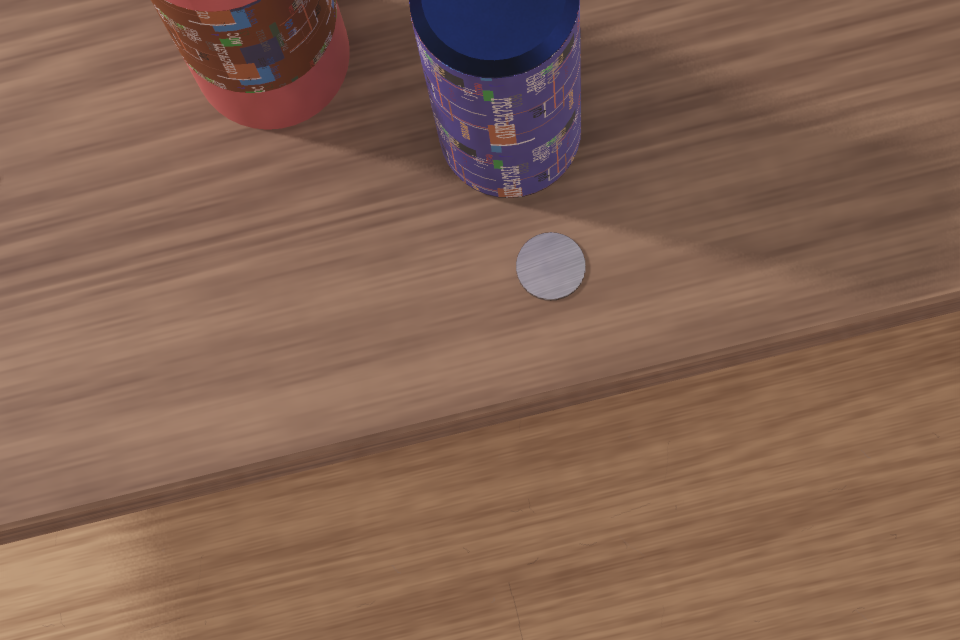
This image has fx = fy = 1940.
> How far into the scene is the coin at 550,266, counting from the camera (cm)?
71.2 centimetres
> Straight-line distance, pixel 89,399 to the can at 503,88 (cm)?
21.1 centimetres
> how far between the coin at 550,266 and pixel 923,161
(Unit: cm)
14.3 centimetres
> Depth to pixel 89,399, please. (Unit: cm)
71.2 centimetres
> Which of these is closer to the viewer: the can at 503,88 or pixel 585,305?
the can at 503,88
> From the camera, how far is pixel 535,137 (cm)?
65.7 centimetres
> Nearer to camera: pixel 561,524, or pixel 355,220?
pixel 355,220
